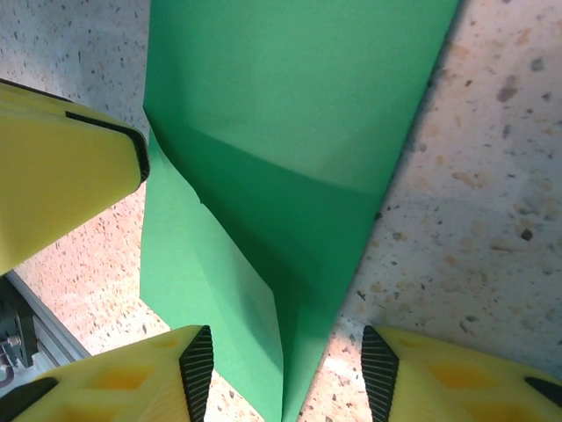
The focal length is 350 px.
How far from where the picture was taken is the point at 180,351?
73 millimetres

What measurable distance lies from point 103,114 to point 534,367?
0.132 meters

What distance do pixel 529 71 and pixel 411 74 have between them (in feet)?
0.069

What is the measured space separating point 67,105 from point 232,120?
50 millimetres

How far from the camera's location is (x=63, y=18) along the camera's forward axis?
154 mm

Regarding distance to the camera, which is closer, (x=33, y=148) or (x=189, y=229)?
(x=33, y=148)

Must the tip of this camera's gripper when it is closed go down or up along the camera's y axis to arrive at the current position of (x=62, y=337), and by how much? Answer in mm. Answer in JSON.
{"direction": "down", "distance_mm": 60}

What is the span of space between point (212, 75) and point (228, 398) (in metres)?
0.125

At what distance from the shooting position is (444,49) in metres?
0.068

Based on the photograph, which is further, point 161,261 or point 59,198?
point 161,261

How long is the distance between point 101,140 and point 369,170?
0.214 feet

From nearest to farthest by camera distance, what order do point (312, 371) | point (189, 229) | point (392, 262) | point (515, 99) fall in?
point (515, 99) < point (392, 262) < point (312, 371) < point (189, 229)

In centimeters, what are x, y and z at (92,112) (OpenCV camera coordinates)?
(-6.0, -3.2, 10.8)

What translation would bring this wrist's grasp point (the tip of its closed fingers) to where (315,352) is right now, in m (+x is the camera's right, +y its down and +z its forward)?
(0.009, 0.008, 0.013)

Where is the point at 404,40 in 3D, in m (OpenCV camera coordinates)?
(0.026, -0.036, 0.072)

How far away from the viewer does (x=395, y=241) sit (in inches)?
3.27

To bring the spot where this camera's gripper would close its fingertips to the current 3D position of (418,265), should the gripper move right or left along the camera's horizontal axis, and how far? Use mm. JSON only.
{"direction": "right", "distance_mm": 31}

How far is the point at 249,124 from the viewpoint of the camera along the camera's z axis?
10.1cm

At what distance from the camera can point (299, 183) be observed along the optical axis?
9.5 cm

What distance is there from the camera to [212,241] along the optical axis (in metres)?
0.124

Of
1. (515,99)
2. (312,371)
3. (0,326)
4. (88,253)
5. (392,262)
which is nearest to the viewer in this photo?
(515,99)

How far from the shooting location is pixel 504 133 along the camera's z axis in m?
0.065

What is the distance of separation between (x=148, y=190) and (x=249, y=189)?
0.058 metres

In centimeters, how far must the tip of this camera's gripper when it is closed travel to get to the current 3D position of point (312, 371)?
2.4

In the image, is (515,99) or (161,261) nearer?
(515,99)

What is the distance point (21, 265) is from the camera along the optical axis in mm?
287

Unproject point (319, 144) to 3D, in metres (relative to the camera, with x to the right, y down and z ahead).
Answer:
(0.010, -0.018, 0.089)
